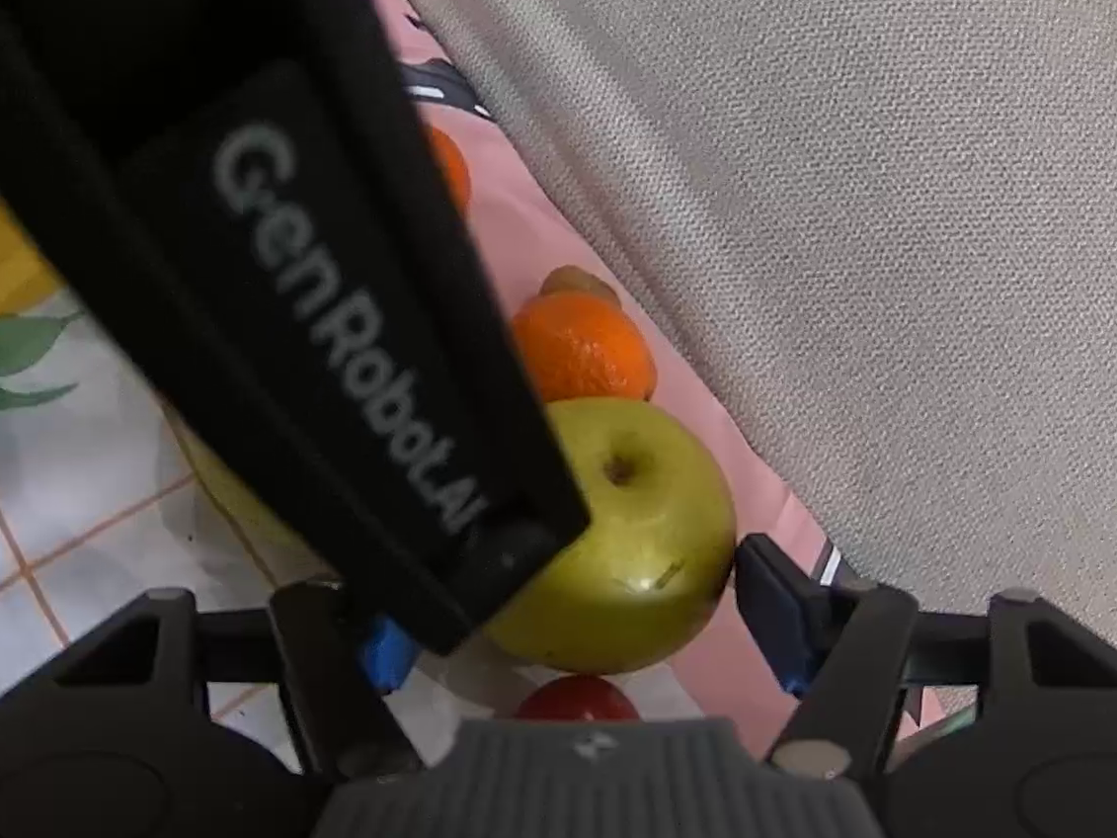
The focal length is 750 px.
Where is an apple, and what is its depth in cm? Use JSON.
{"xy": [642, 580], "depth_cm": 12.7}
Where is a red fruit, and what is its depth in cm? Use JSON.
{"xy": [570, 696], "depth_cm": 14.3}
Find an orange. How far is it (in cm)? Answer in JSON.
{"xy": [582, 348], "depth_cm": 18.2}
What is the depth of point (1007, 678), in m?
0.065
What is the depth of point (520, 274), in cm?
24.2
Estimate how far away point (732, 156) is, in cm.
27.3
